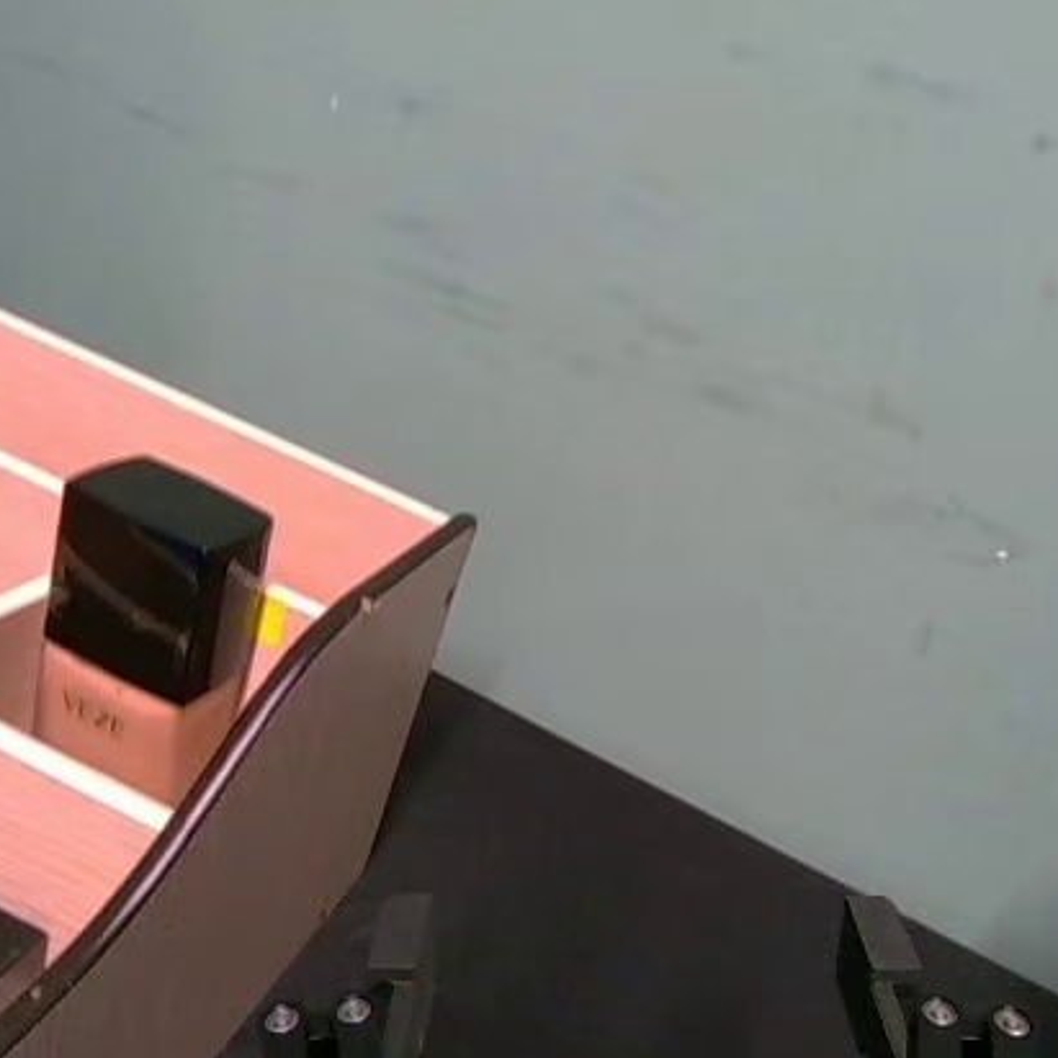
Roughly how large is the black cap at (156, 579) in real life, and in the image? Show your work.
Actual size ≈ 4.8 cm
Edges: (139, 686), (175, 470)
Apparent size = √((175 - 139)² + (686 - 470)²) = 219 px
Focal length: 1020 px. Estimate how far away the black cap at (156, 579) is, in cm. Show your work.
Depth = focal length · actual size / apparent size = 1020 · 4.8 / 219 = 22.4 cm
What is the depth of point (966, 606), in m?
0.394
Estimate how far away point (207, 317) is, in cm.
46.1
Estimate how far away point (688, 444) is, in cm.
40.8
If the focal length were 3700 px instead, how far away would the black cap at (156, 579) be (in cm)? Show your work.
Depth = focal length · actual size / apparent size = 3700 · 4.8 / 219 = 81.1 cm
